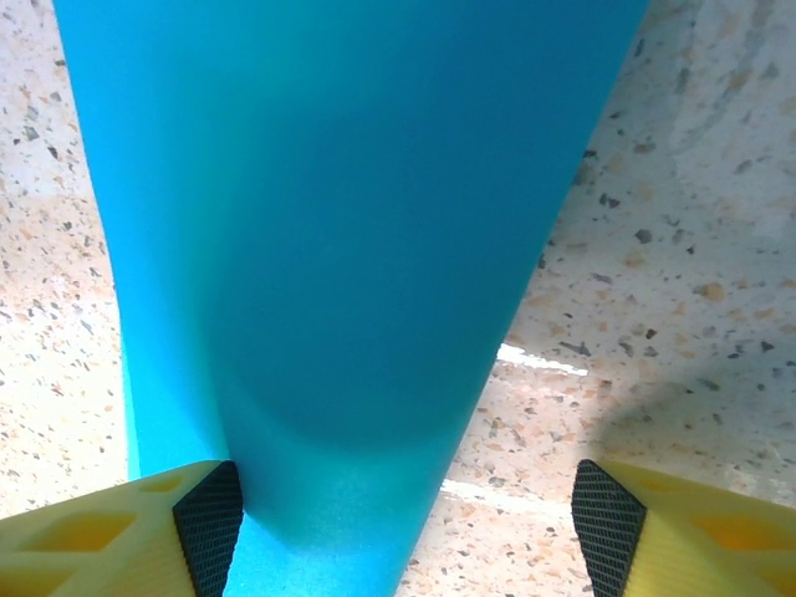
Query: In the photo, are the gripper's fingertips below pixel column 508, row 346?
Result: yes
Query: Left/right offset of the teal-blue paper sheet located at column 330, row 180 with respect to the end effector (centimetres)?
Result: 1.1 cm left
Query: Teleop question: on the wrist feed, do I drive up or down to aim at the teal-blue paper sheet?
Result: up
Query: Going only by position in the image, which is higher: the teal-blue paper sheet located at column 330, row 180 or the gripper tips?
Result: the teal-blue paper sheet located at column 330, row 180
